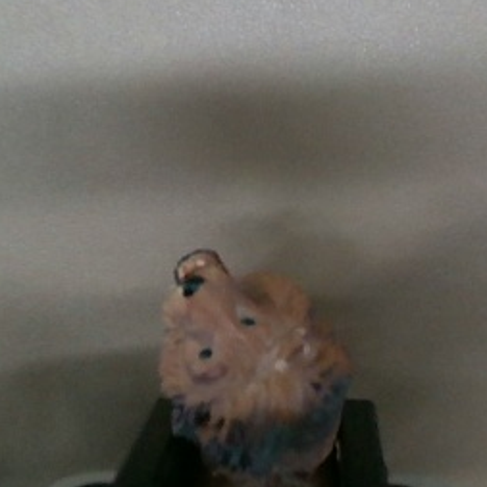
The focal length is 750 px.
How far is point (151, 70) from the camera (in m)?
0.180
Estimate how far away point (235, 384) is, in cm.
13.2
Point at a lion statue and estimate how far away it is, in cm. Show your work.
Pixel: (251, 366)
Endpoints: (174, 433), (337, 433)
Size in the image = 337 - 174 = 163 px
True size ≈ 3.0 cm
Distance = focal length × true size / size in the image = 750 × 3.0 / 163 = 13.8 cm
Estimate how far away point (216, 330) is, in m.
0.136
